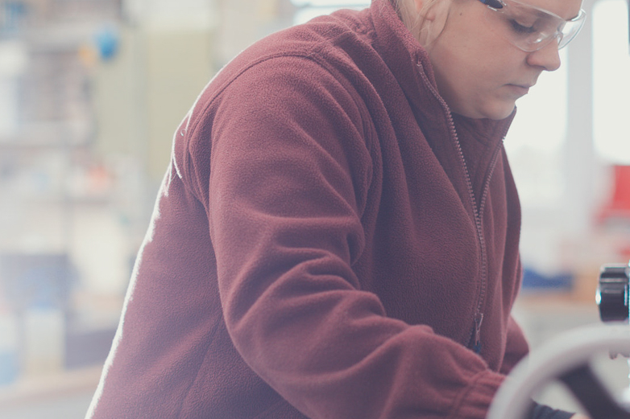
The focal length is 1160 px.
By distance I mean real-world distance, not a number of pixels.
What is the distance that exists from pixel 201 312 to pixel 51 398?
222 cm

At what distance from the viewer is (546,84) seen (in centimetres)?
677

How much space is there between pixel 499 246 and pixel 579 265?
15.8 ft

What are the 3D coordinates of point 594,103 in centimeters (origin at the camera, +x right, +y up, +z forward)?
(163, 62, 676)

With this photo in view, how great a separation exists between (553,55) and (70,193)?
552 centimetres

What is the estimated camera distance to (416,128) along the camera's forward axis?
1.13 m

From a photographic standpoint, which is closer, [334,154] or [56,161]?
[334,154]

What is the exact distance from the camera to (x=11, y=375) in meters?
3.14

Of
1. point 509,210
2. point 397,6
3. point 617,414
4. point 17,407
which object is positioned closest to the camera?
point 617,414

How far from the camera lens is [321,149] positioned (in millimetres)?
973

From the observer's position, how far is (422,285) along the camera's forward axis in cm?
112

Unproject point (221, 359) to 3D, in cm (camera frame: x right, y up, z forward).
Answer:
(-9, -14, 107)

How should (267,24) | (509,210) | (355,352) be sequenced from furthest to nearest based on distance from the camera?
(267,24) > (509,210) > (355,352)

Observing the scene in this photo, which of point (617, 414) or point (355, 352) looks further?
point (355, 352)

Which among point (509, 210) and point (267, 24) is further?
point (267, 24)

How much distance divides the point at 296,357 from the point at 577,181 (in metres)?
6.15

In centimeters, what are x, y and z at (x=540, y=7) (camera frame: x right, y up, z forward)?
(21, 19, 110)

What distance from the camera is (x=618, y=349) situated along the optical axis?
24.5 inches

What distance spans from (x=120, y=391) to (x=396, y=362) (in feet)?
1.28

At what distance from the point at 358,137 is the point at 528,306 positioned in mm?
4216

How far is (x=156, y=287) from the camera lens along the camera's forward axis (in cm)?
110

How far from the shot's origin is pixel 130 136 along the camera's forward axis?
14.3 feet

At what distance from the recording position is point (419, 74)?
114 cm
